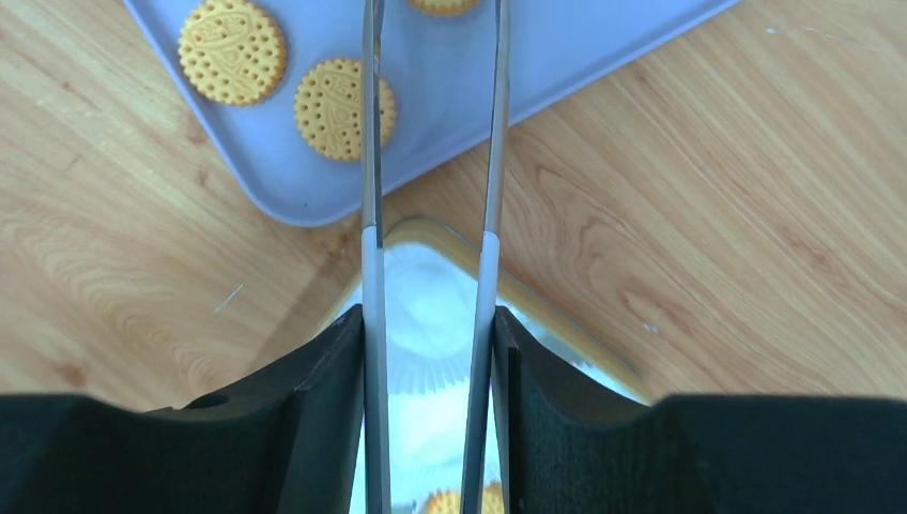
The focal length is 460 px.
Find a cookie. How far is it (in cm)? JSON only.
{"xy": [231, 38], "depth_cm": 21.0}
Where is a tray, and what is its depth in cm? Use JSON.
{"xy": [581, 38], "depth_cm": 22.2}
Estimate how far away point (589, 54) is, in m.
0.224
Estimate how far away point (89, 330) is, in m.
0.255
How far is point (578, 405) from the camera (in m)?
0.071
